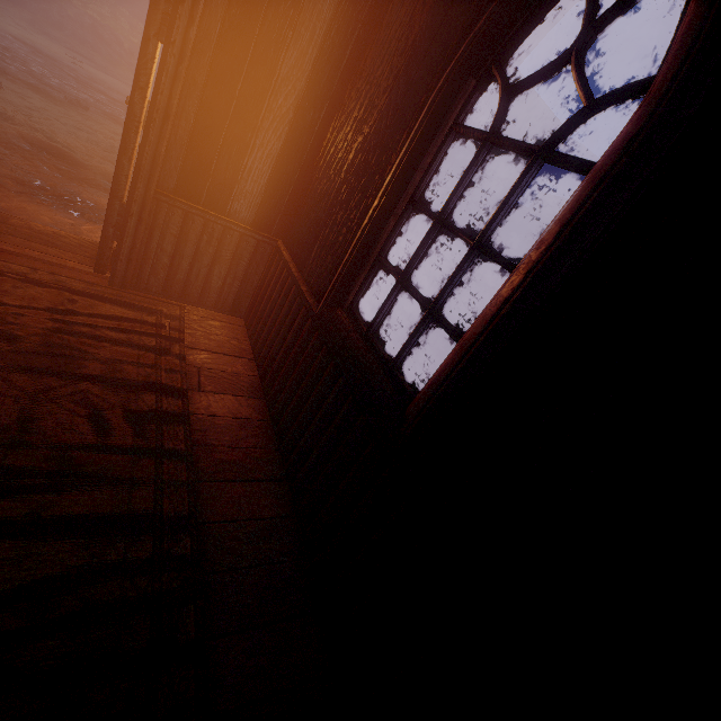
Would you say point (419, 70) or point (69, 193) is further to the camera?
point (69, 193)

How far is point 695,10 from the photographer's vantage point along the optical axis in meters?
0.95

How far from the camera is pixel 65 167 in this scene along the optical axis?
21.8ft

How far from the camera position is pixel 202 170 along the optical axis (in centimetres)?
272

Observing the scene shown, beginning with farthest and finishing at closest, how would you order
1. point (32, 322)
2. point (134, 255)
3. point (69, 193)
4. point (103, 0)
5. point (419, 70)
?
point (103, 0) → point (69, 193) → point (134, 255) → point (32, 322) → point (419, 70)

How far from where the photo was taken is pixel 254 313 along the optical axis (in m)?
3.36

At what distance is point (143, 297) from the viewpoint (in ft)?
9.82

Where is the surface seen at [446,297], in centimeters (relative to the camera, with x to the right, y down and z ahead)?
(38, -28, 159)

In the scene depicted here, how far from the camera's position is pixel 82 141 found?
8.16 meters

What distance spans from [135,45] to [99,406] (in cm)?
2836

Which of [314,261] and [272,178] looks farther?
[272,178]

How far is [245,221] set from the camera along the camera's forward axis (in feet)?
10.0

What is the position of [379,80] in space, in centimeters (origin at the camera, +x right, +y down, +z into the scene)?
(12, -184, 237)

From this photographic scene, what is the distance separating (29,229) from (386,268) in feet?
9.88

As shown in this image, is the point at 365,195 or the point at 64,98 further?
the point at 64,98

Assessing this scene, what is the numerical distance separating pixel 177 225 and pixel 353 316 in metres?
1.79

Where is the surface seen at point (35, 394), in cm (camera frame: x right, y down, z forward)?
(-166, 18, 184)

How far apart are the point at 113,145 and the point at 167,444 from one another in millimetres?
10218

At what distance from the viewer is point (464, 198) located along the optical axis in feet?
97.7

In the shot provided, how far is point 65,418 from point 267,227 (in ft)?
6.86

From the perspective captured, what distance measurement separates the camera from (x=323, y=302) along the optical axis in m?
2.23

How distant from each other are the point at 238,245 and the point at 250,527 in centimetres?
229

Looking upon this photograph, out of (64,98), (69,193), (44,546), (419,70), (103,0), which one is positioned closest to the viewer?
(44,546)
